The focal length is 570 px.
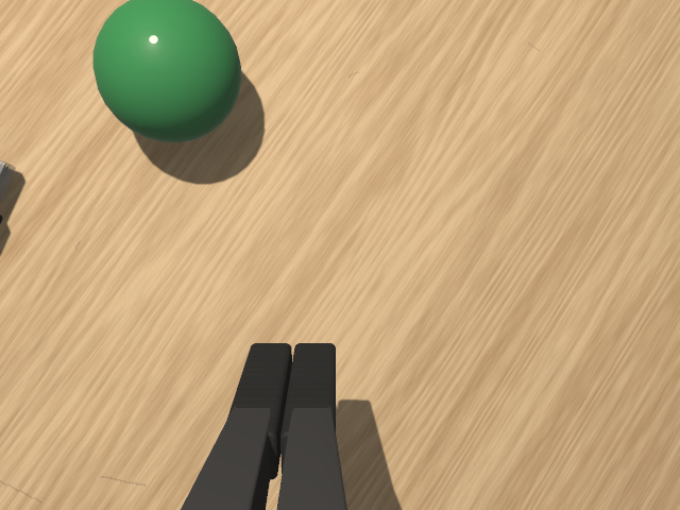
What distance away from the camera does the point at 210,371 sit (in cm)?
17.5

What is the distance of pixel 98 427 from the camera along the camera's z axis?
171mm

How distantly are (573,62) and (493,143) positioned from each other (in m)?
0.041

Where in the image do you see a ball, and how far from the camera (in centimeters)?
(167, 69), 14.2 centimeters

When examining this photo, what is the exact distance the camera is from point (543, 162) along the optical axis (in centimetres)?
19.0

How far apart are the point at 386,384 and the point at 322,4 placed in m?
0.125

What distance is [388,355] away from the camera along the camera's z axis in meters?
0.181

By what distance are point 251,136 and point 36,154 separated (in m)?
0.066

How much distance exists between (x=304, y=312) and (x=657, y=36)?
0.506ft

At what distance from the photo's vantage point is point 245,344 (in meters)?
0.177

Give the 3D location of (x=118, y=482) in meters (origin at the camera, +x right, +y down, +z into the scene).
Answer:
(-0.066, 0.068, 0.171)

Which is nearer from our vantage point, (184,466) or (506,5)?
(184,466)

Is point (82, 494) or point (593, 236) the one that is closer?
point (82, 494)

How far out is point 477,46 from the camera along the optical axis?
19.1 centimetres

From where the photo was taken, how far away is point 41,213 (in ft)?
0.571

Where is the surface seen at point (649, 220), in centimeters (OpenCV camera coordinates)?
(10.5, -1.2, 19.2)

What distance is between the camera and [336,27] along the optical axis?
187 mm
